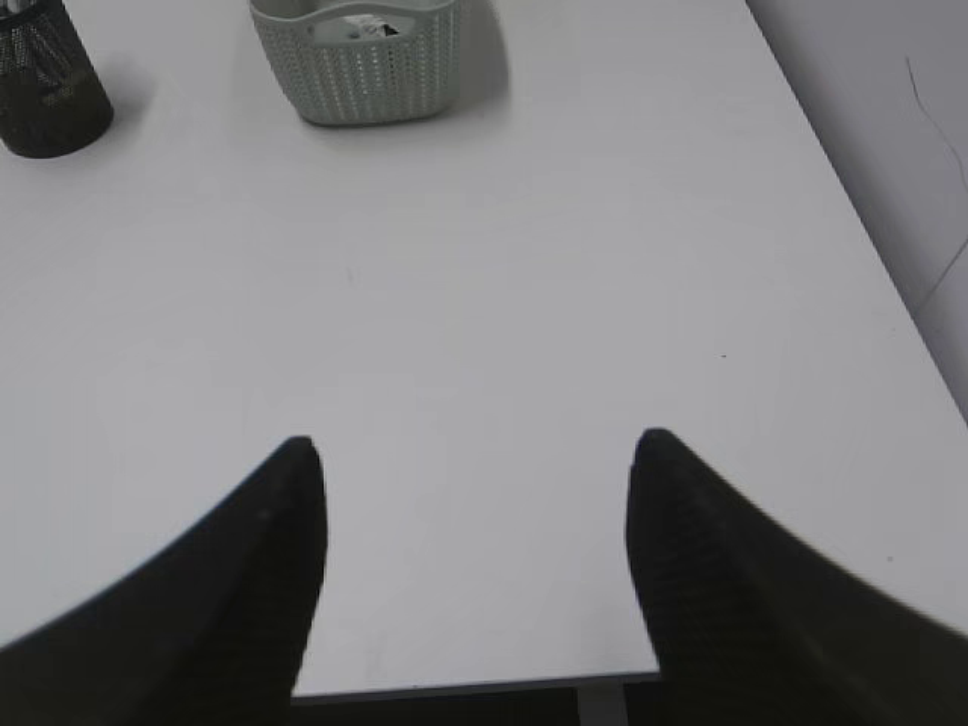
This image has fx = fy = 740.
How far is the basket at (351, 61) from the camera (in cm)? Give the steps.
Real size ≈ 12.7 cm
Edges: (269, 62), (459, 62)
Size in pixels = 459 − 269 = 190 px
Depth = focal length × real size / size in pixels = 740 × 12.7 / 190 = 49.5 cm
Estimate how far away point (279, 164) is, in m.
0.512
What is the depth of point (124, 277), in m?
0.452
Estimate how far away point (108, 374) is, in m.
0.410
